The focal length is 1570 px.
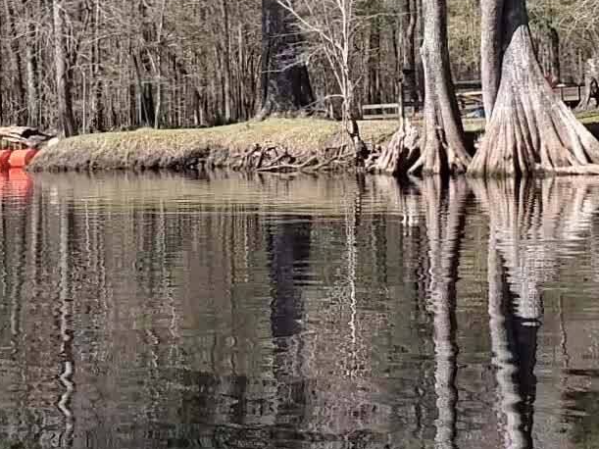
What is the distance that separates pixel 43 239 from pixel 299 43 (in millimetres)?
25486

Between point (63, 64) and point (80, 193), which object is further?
point (63, 64)

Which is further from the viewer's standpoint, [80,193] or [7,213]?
[80,193]

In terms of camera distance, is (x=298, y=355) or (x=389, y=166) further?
(x=389, y=166)

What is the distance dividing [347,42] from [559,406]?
93.8 ft

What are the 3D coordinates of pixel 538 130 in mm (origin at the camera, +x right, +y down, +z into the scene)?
(3659, -1439, 24035)

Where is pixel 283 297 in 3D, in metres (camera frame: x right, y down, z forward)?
(-0.11, 0.48, 10.45)

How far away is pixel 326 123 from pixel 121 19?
13.2 meters

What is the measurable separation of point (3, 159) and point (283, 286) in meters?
29.1

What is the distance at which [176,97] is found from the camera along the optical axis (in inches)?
2159

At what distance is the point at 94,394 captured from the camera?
707cm

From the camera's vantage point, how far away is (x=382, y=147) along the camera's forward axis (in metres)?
29.1

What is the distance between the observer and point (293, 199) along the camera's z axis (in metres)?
22.4

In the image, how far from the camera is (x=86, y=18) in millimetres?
44448

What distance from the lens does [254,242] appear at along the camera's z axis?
14886mm

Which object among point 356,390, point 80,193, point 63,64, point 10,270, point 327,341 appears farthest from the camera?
point 63,64

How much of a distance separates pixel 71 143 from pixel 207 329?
2966cm

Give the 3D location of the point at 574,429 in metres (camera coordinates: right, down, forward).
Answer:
(1.03, 0.77, 6.01)

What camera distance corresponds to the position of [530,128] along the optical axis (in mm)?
24093

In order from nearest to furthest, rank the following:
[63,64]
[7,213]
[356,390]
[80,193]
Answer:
[356,390] < [7,213] < [80,193] < [63,64]

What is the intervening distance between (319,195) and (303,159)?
25.8ft

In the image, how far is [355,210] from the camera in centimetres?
1934

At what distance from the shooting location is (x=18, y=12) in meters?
45.5
